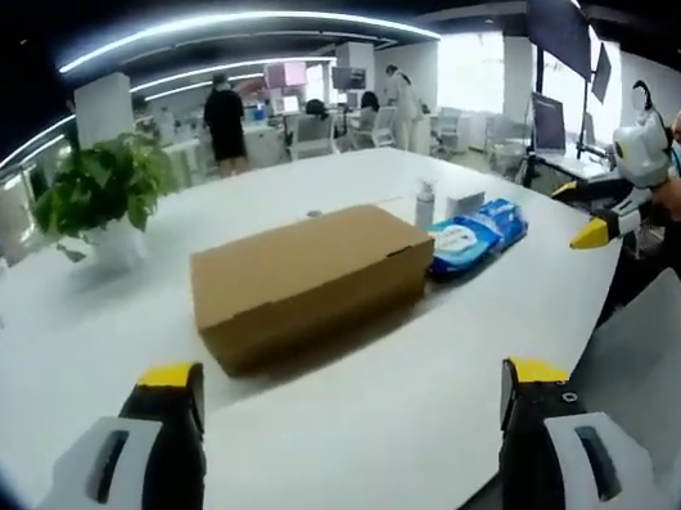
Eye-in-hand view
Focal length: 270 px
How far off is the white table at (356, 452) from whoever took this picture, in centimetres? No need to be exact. 20
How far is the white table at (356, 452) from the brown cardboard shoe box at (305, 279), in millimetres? 184
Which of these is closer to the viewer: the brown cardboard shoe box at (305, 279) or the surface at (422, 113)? brown cardboard shoe box at (305, 279)
